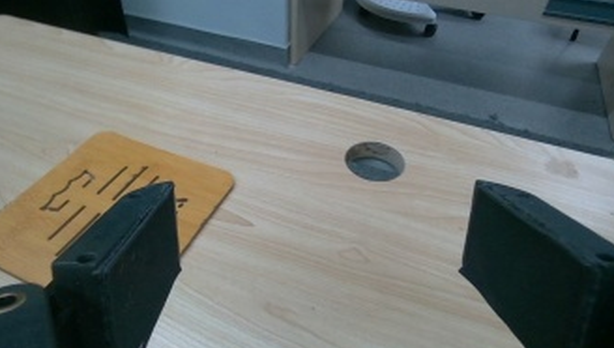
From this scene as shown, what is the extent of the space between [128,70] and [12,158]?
0.157 metres

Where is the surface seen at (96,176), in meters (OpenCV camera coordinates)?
(-0.166, 0.002, 0.311)

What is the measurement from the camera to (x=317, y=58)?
167.3 centimetres

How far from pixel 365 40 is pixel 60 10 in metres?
1.191

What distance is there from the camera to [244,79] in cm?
42.9

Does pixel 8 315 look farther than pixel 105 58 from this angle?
No

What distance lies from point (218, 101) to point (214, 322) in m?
0.231

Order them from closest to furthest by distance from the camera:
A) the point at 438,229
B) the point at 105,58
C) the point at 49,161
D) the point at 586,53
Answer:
the point at 438,229, the point at 49,161, the point at 105,58, the point at 586,53

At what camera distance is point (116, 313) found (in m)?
0.063

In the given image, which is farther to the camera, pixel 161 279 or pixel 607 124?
pixel 607 124

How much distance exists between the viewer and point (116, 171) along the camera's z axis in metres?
0.317

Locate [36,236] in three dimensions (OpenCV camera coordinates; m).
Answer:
(-0.186, 0.043, 0.267)

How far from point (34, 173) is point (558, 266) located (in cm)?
36.1

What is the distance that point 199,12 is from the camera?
1633 millimetres

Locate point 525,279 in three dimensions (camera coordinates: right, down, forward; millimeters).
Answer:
(41, 20, 78)

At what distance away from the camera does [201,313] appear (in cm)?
23.8

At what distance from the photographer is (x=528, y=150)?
1.194 feet

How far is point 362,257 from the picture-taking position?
27.4 centimetres

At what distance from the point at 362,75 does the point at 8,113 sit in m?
1.347

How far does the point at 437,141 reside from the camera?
0.367 metres

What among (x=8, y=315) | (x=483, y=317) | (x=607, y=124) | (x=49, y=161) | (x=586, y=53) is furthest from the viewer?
(x=586, y=53)

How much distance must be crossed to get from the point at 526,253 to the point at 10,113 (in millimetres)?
444

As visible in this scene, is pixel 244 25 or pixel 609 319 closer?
pixel 609 319
